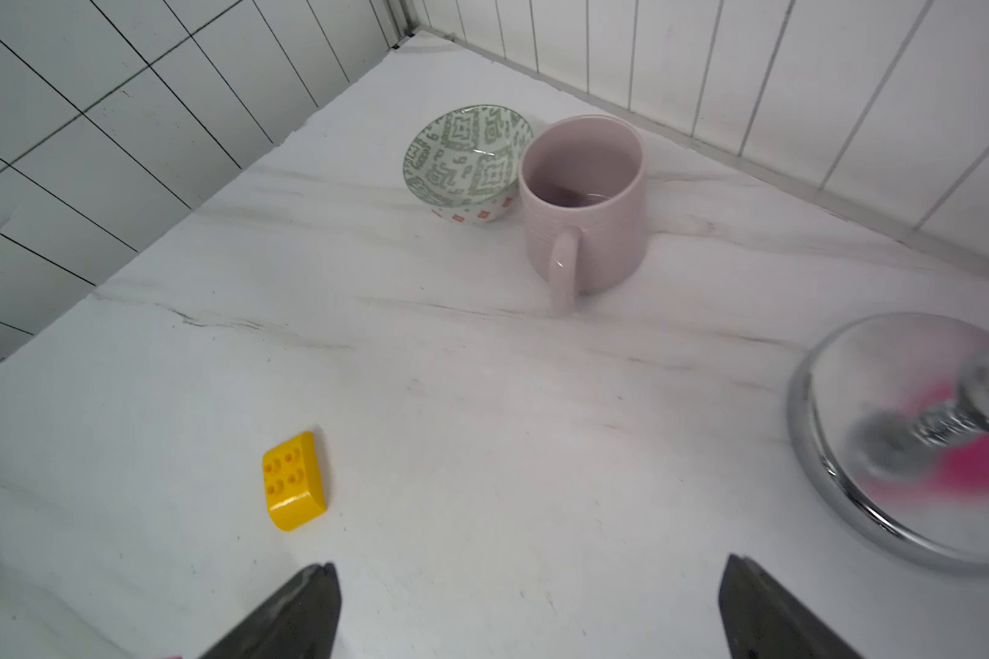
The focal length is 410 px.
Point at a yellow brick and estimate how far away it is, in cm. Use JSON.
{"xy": [292, 479], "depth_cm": 29.9}
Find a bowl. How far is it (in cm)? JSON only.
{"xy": [464, 155], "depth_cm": 39.9}
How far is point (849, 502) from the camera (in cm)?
23.9
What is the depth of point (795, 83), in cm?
31.5
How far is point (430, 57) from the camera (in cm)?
52.5
